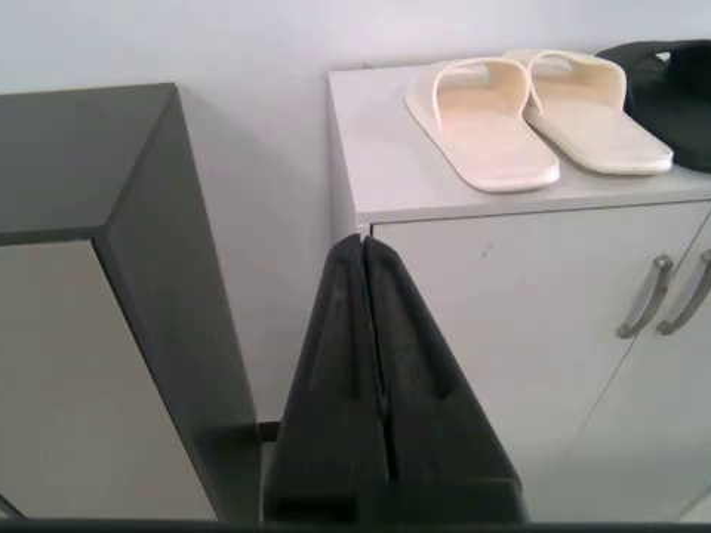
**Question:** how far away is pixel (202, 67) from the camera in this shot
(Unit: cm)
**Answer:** about 62.5 cm

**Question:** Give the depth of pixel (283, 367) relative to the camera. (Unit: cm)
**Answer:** about 94.6 cm

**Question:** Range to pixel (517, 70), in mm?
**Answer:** about 464 mm

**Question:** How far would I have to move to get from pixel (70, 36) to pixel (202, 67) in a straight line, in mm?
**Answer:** about 164 mm

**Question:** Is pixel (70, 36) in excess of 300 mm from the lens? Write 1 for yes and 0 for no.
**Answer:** 1

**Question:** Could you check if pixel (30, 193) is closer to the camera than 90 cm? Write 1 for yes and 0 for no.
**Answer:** 1

